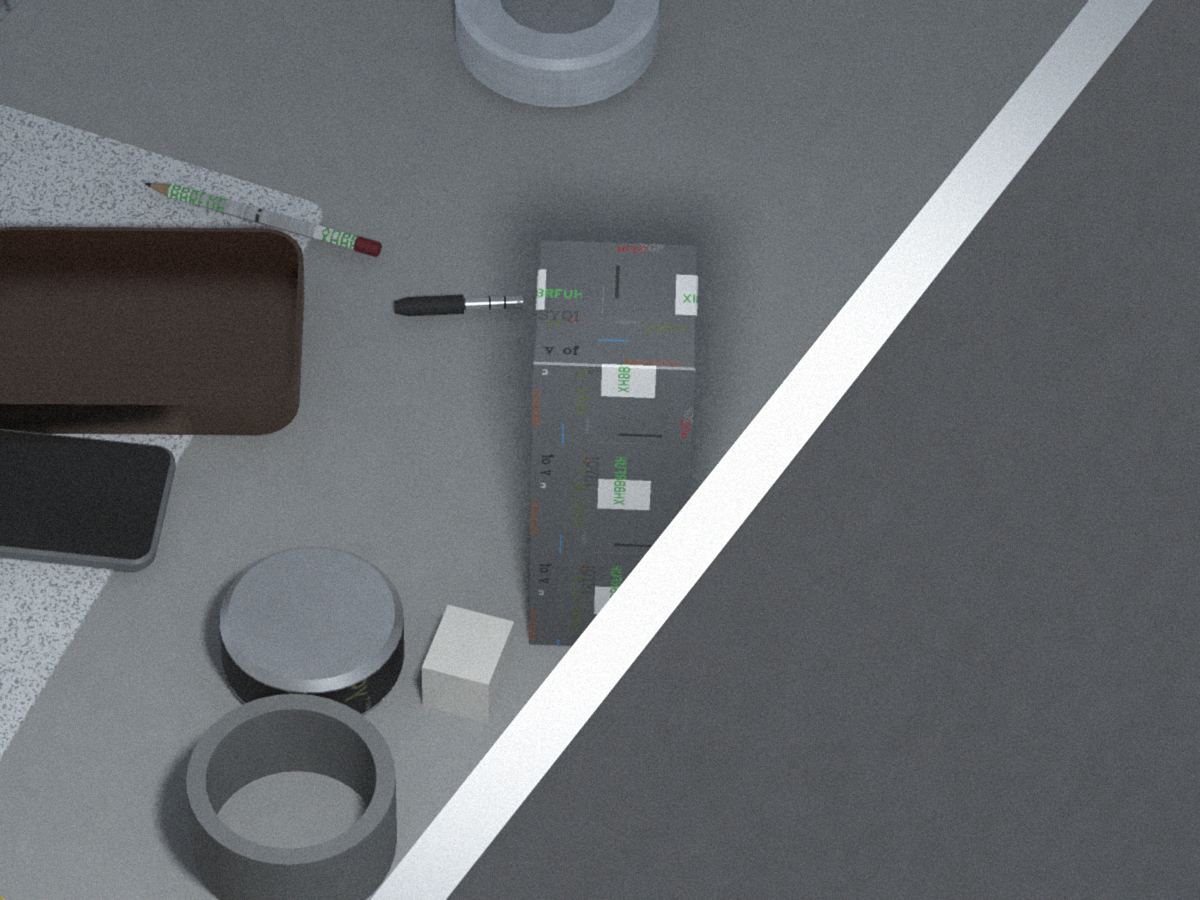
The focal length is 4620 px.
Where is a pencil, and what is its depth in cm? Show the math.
Pixel: (269, 218)
Edges: (145, 183), (380, 250)
Apparent size = √((380 - 145)² + (250 - 183)²) = 244 px
Actual size ≈ 12.8 cm
Distance = focal length × actual size / apparent size = 4620 × 12.8 / 244 = 242.4 cm
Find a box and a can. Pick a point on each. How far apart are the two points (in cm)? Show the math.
Box: pixel (606, 420), depth ≈ 203.8 cm
Can: pixel (313, 628), depth ≈ 212.5 cm
Offset across the image ≈ 16.5 cm
Depth offset = 212.5 - 203.8 = 8.7 cm
Straight-line distance = √(offset across the image² + depth offset²) = √(16.5² + 8.7²) = 18.7 cm
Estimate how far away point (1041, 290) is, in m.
1.775
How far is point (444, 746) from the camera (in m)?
2.128
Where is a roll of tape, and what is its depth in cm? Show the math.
Pixel: (292, 747)
Edges: (188, 797), (395, 797)
Apparent size = 395 - 188 = 207 px
Actual size ≈ 9.2 cm
Distance = focal length × actual size / apparent size = 4620 × 9.2 / 207 = 205.3 cm
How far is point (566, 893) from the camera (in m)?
1.579
